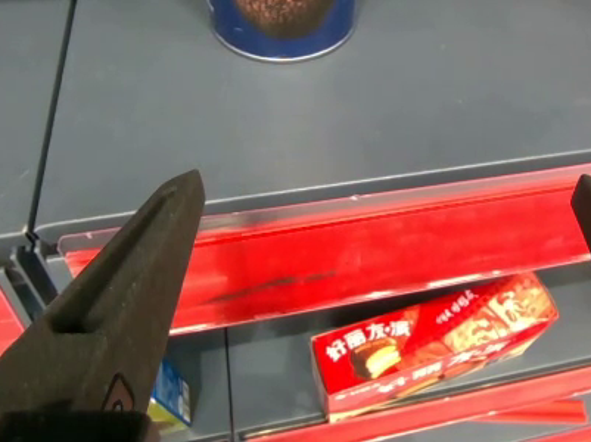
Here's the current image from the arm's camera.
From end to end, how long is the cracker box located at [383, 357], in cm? Maybe 23 centimetres.
